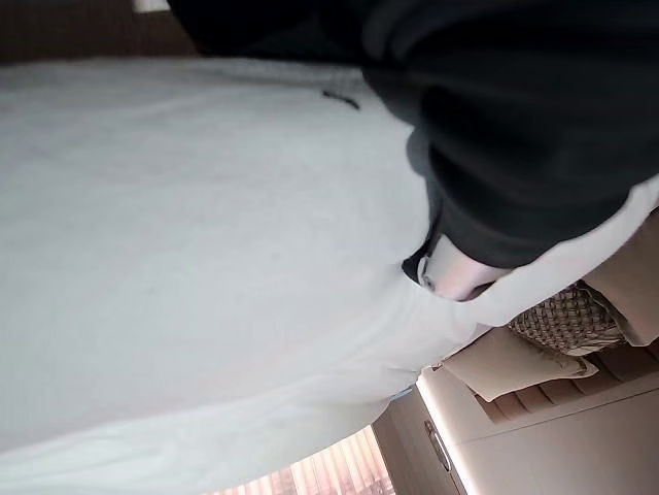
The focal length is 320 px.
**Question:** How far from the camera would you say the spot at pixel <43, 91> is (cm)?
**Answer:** 10.5 centimetres

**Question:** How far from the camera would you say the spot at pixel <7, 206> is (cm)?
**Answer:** 10.7 centimetres

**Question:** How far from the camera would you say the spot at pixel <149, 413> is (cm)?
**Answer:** 17.6 centimetres

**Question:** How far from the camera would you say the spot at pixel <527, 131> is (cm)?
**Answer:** 11.4 centimetres

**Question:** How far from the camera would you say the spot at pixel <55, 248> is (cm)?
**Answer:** 11.8 centimetres

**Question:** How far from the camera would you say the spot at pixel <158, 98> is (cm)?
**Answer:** 11.6 centimetres

